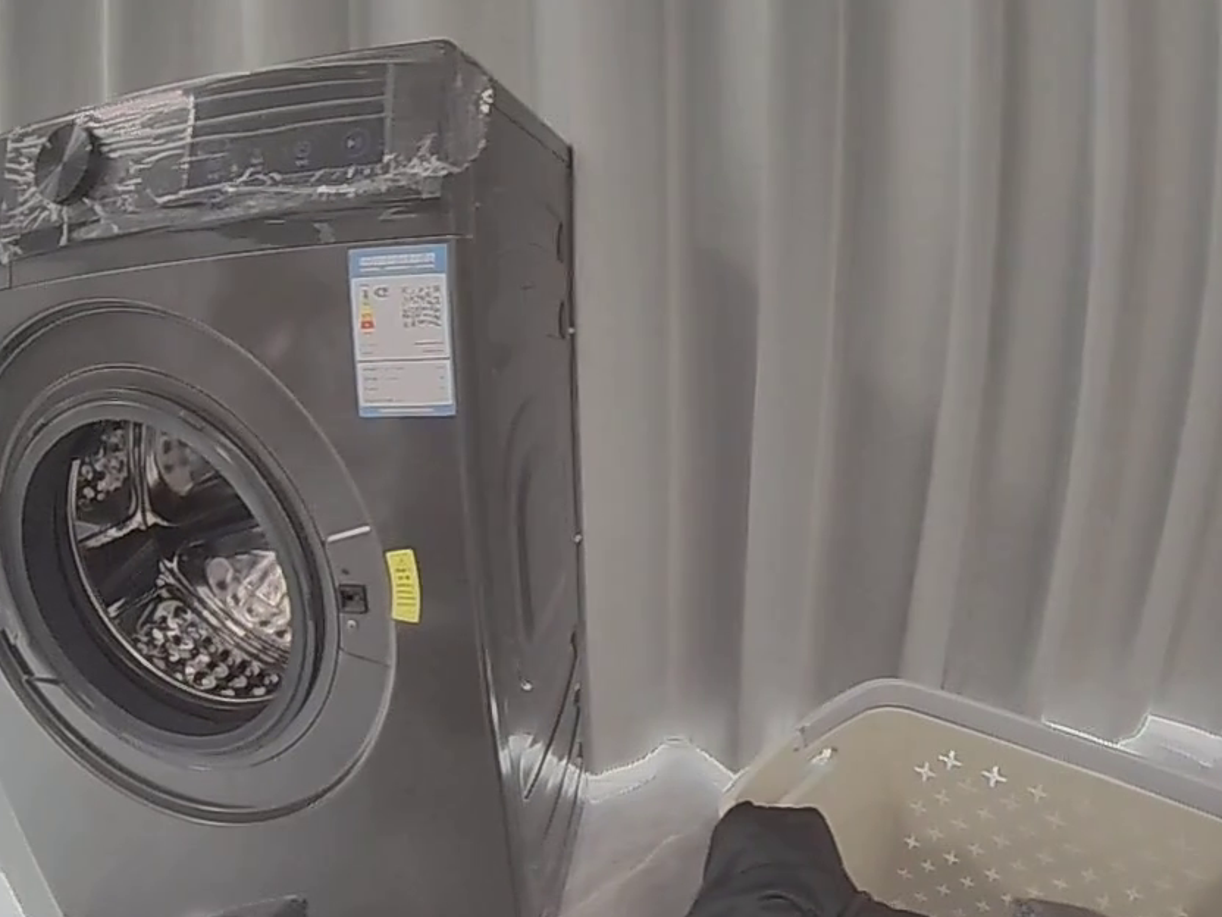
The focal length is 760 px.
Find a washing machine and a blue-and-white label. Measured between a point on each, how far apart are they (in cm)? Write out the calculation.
Washing machine: pixel (212, 529), depth: about 85.2 cm
Blue-and-white label: pixel (398, 287), depth: about 45.8 cm
Offset across the image: about 41.0 cm
Depth offset = 85.2 - 45.8 = 39.4 cm
Total distance = sqrt(offset across the image^2 + depth offset^2) = sqrt(41.0^2 + 39.4^2) = 56.9 cm
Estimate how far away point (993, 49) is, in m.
0.77
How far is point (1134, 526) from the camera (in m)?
0.98
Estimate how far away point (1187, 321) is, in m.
0.88
